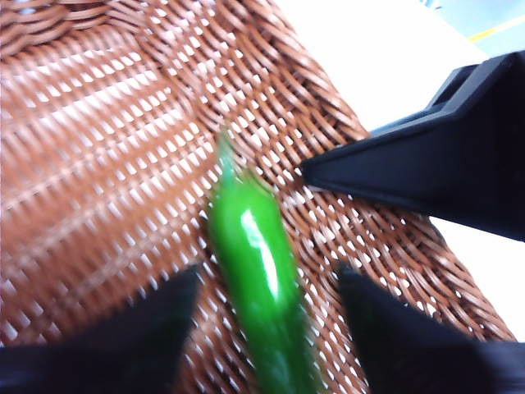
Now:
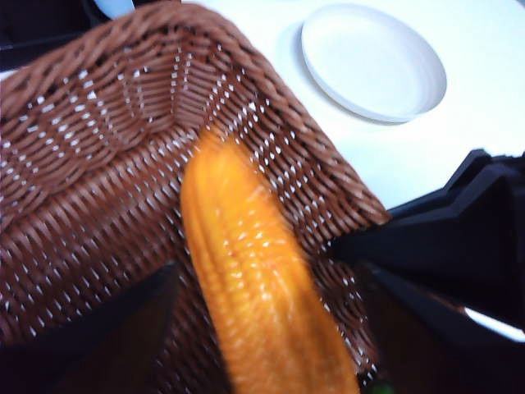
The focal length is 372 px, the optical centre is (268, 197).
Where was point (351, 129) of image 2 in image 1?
hidden
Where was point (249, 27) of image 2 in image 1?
hidden
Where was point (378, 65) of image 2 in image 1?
hidden
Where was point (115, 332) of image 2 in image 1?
on the gripper
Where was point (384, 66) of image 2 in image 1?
hidden
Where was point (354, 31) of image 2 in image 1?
hidden
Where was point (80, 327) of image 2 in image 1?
on the gripper
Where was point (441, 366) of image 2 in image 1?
on the gripper
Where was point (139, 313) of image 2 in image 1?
on the gripper
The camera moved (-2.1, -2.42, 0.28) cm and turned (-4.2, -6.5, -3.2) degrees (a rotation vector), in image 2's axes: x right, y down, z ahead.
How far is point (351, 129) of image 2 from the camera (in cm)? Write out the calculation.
Match in image 1: hidden, so can't triangulate
Depth by eye ≈ 42.8 cm
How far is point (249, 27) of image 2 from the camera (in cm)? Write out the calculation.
Match in image 1: hidden, so can't triangulate
Depth by eye ≈ 47.4 cm
